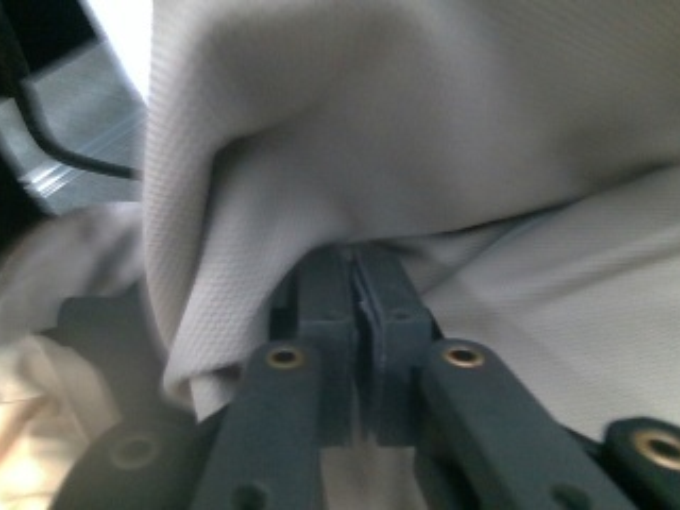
What's the depth to the spot at (30, 368)?
Close to 218 mm.
What's the depth to the spot at (409, 326)?
Close to 77 mm.
What's the depth to the spot at (674, 171)?
Close to 138 mm.
What's the depth to the spot at (328, 211)?
Close to 116 mm.
What's the depth to the spot at (103, 149)?
Close to 1230 mm.
What's the depth to the spot at (181, 90)?
Close to 75 mm.
distance from the spot at (674, 171) to the spot at (181, 90)?
Best guess: 136 mm.
